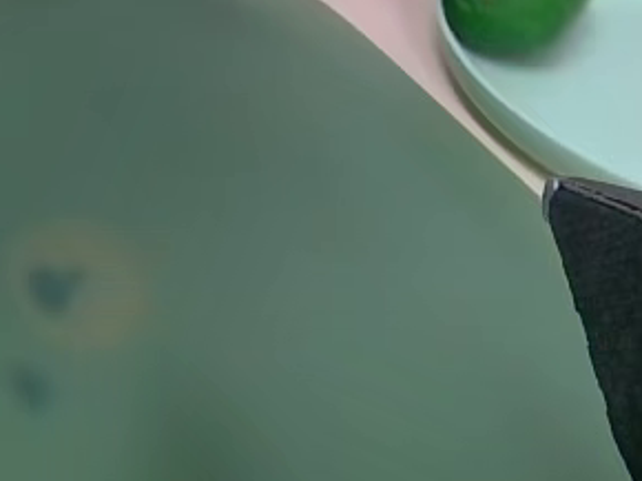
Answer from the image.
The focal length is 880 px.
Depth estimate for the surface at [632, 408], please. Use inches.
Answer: ~3.6 in
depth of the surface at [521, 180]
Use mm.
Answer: ~308 mm
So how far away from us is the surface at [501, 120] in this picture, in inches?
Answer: ~12.3 in
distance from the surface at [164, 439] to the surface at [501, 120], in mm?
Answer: ~168 mm
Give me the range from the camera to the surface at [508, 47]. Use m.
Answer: ~0.349 m
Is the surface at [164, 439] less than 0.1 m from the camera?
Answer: no
